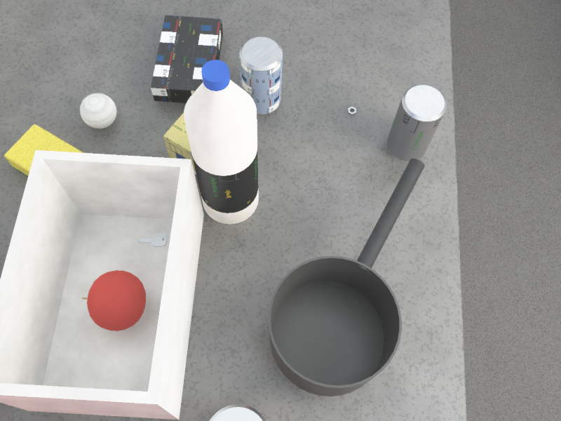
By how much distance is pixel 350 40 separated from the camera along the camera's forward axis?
104.8 centimetres

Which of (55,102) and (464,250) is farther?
(464,250)

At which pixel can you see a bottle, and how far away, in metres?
[224,144], 0.679 metres

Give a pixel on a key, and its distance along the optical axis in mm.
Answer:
(156, 240), 866 mm

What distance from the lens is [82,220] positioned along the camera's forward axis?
2.886 feet

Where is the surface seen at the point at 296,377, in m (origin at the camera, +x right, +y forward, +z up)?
(0.020, 0.723, -0.209)

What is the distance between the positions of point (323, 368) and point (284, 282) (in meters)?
0.139

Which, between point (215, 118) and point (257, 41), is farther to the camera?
point (257, 41)

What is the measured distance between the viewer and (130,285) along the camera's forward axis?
76.4 centimetres

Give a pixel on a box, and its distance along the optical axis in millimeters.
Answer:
[184, 56], 975 millimeters

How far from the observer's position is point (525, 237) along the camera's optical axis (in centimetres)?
158.7

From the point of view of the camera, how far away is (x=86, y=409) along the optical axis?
0.702 metres

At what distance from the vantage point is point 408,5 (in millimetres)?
1088

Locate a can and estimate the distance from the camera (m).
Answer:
[416, 121], 0.841 m

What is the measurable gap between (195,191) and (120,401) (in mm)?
298

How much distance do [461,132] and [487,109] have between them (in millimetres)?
127

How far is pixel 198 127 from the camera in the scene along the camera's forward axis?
0.671m

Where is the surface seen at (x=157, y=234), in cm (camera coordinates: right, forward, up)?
(-18.6, 87.0, -3.7)

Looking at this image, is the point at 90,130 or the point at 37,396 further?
the point at 90,130

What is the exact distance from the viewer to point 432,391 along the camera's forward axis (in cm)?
78.8

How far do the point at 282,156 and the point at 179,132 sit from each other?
17.4cm
